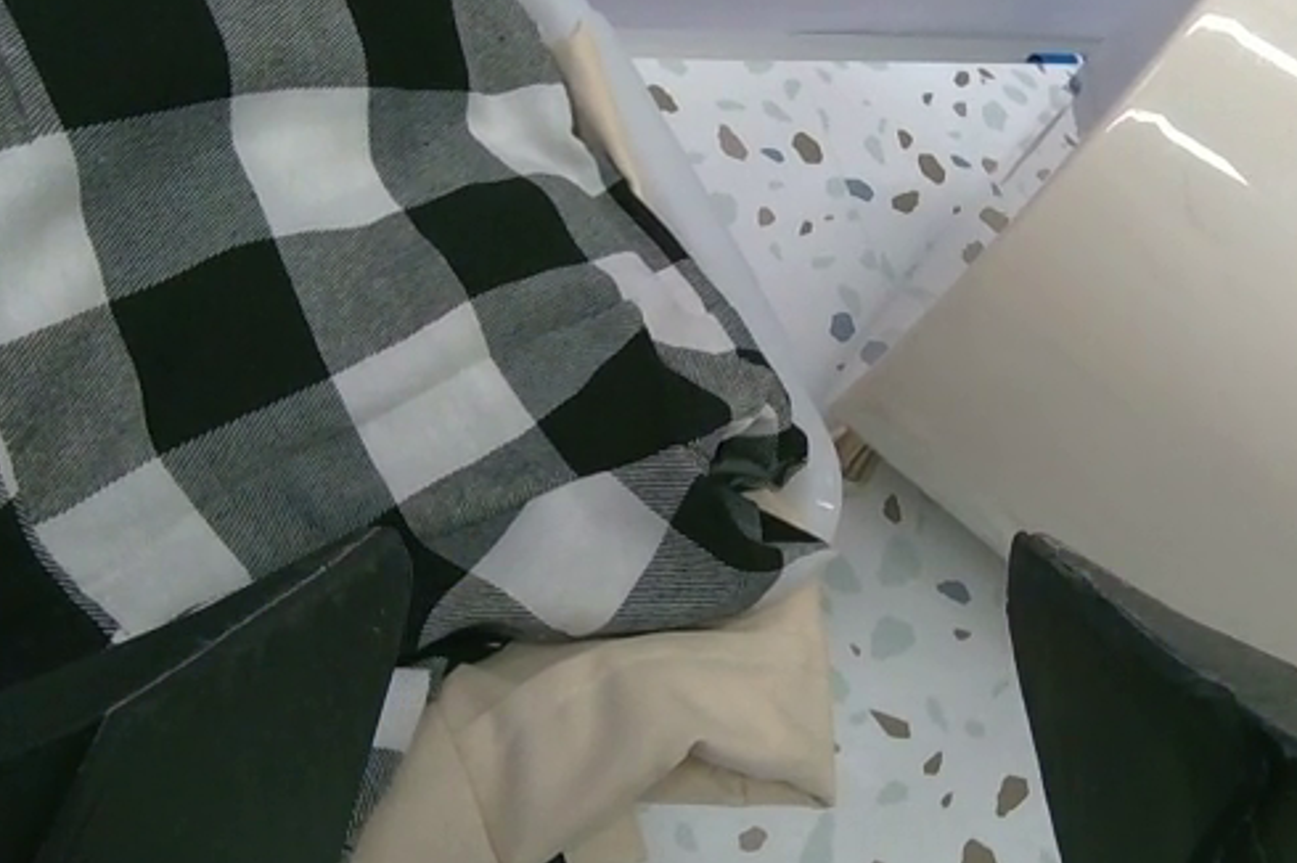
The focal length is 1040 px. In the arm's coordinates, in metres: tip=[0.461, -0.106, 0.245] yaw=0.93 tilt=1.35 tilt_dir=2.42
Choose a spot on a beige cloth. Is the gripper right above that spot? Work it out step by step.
Beige cloth: pixel (541, 745)
Spot straight below the gripper: (568, 691)
Offset right in the picture ≈ -0.005 m
Offset up in the picture ≈ -0.011 m
Picture right, in the arm's axes = (cos(yaw), sin(yaw)) = (cos(0.93), sin(0.93)) = (0.598, 0.802)
Picture up, in the arm's axes = (-sin(yaw), cos(yaw)) = (-0.802, 0.598)
Move = offset right · picture right + offset up · picture up = -0.005 · (0.598, 0.802) + (-0.011) · (-0.802, 0.598) = (0.006, -0.011) m
New position = tip + move = (0.461, -0.106) + (0.006, -0.011) = (0.467, -0.117) m
Distance to move = √(0.006² + (-0.011)²) = 0.013 m
Lined up (within 0.02 m)? 0.013 < 0.02, so yes
